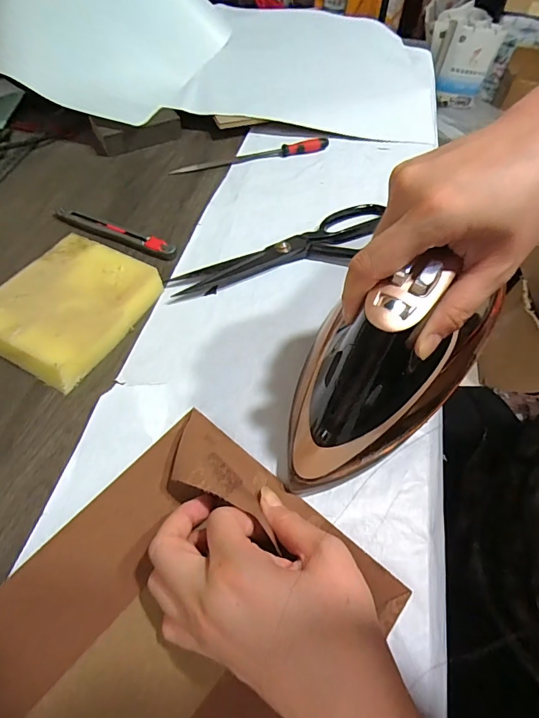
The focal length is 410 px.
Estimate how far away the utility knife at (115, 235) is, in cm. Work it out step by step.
Edge pixels: (57, 211), (173, 253)
True size parallel to the image plane ≈ 12.5 cm
Apparent size = √((173 − 57)² + (253 − 211)²) = 123 px
Distance from the camera = focal length × true size / apparent size = 410 × 12.5 / 123 = 41.7 cm
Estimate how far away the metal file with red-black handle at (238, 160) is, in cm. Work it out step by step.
Edge pixels: (173, 170), (329, 144)
True size parallel to the image plane ≈ 19.1 cm
Apparent size = √((329 − 173)² + (170 − 144)²) = 158 px
Distance from the camera = focal length × true size / apparent size = 410 × 19.1 / 158 = 49.6 cm
